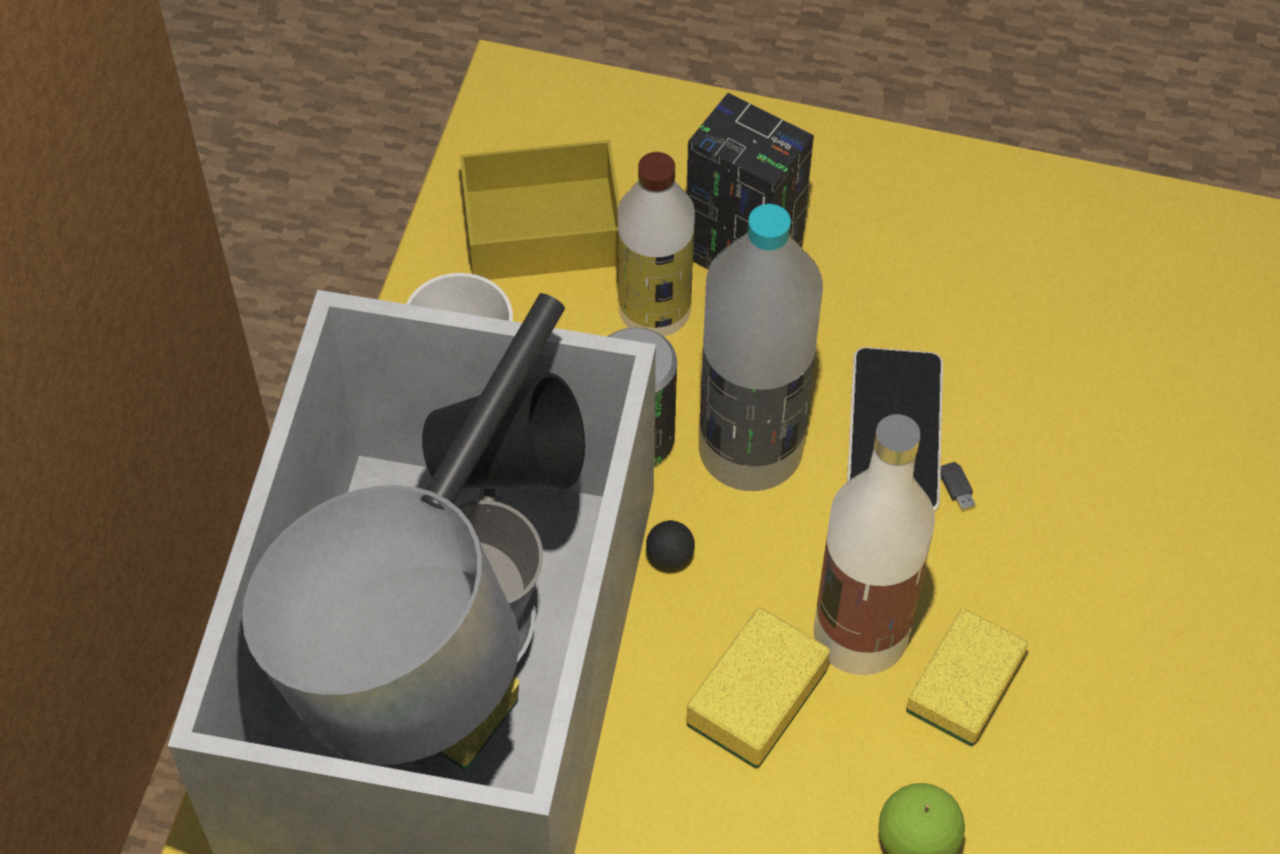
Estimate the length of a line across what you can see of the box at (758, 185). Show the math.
Real span ≈ 10.2 cm
Edge pixels: (687, 178), (807, 190)
Span in pixels = √((807 − 687)² + (190 − 178)²) = 121 px
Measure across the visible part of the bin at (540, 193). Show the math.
Real span ≈ 11.5 cm
Edge pixels: (536, 147), (549, 272)
Span in pixels = √((549 − 536)² + (272 − 147)²) = 126 px
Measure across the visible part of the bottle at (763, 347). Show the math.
Real span ≈ 8.5 cm
Edge pixels: (703, 344), (815, 350)
Span in pixels = √((815 − 703)² + (350 − 344)²) = 112 px
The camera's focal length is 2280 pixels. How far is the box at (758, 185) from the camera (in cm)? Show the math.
Distance from the camera = focal length × real span ÷ span in pixels = 2280 × 10.2 ÷ 121 = 192.2 cm
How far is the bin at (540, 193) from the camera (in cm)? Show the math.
Distance from the camera = focal length × real span ÷ span in pixels = 2280 × 11.5 ÷ 126 = 208.1 cm
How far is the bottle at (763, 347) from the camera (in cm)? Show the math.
Distance from the camera = focal length × real span ÷ span in pixels = 2280 × 8.5 ÷ 112 = 173.0 cm
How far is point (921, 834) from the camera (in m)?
1.663
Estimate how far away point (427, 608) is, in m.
1.622
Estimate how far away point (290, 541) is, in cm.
158.4
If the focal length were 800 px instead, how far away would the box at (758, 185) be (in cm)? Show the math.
Distance from the camera = focal length × real span ÷ span in pixels = 800 × 10.2 ÷ 121 = 67.4 cm
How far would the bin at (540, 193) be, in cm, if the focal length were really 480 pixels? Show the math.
Distance from the camera = focal length × real span ÷ span in pixels = 480 × 11.5 ÷ 126 = 43.8 cm
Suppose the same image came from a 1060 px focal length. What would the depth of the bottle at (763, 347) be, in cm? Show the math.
Distance from the camera = focal length × real span ÷ span in pixels = 1060 × 8.5 ÷ 112 = 80.4 cm
